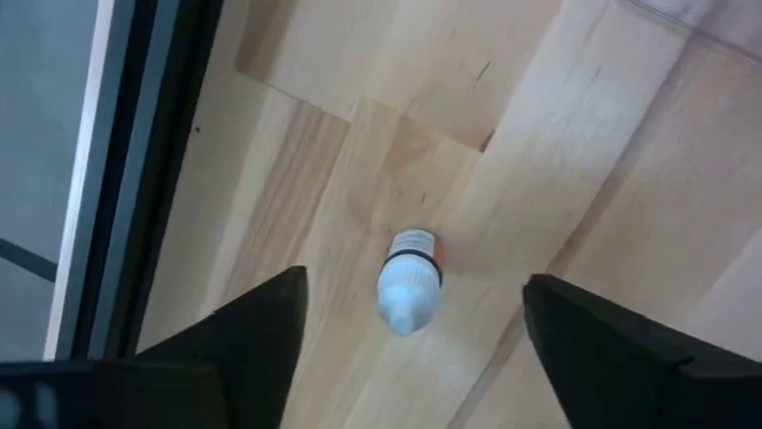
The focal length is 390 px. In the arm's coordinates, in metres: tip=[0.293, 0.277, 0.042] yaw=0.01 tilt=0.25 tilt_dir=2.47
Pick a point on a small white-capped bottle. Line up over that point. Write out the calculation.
Small white-capped bottle: pixel (410, 278)
Spot straight below the gripper: (419, 285)
Error right in the picture ≈ -0.002 m
Error up in the picture ≈ 0.004 m
Picture right, in the arm's axes = (cos(yaw), sin(yaw)) = (cos(0.01), sin(0.01)) = (1.000, 0.010)
Picture up, in the arm's axes = (-sin(yaw), cos(yaw)) = (-0.010, 1.000)
Move = error right × picture right + error up × picture up = -0.002 × (1.000, 0.010) + 0.004 × (-0.010, 1.000) = (-0.002, 0.004) m
Target = tip + move = (0.293, 0.277) + (-0.002, 0.004) = (0.291, 0.281) m
Length of the move = √((-0.002)² + 0.004²) = 0.004 m
Lined up before moving (within 0.02 m)? 0.004 < 0.02, so yes
